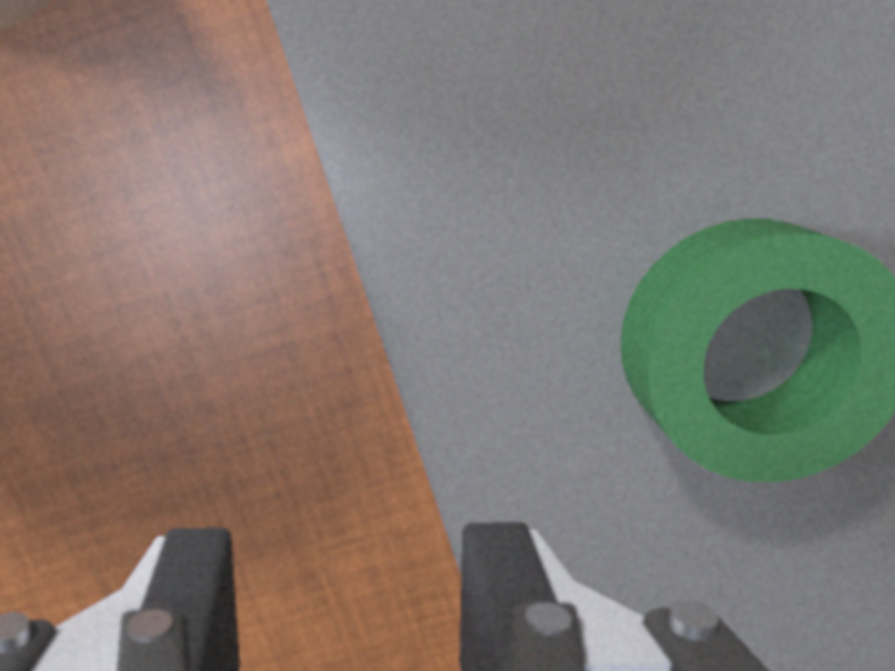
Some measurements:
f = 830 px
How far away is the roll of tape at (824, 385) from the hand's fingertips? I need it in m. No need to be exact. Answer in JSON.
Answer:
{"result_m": 0.13}
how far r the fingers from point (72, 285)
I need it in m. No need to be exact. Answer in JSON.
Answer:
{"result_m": 0.11}
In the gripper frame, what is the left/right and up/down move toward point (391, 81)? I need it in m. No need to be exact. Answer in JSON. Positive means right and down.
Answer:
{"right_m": 0.01, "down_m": -0.06}
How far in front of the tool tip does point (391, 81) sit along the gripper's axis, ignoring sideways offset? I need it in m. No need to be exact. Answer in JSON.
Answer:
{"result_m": 0.09}
